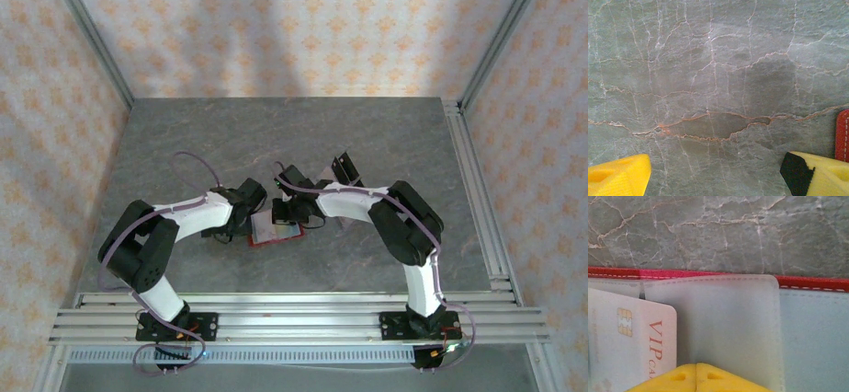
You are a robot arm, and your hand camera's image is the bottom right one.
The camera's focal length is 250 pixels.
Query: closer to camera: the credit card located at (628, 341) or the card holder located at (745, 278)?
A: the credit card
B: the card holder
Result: B: the card holder
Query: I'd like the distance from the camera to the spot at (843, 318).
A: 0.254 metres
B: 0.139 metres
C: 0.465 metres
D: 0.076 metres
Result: D: 0.076 metres
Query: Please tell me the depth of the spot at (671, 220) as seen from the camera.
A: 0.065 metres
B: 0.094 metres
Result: B: 0.094 metres
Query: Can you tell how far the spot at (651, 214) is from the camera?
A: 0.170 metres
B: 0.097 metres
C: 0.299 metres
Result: B: 0.097 metres
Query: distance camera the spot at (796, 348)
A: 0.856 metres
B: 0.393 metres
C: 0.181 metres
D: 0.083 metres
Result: D: 0.083 metres
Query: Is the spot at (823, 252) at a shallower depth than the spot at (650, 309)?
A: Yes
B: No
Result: A: Yes
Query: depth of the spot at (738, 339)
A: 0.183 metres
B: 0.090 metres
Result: B: 0.090 metres
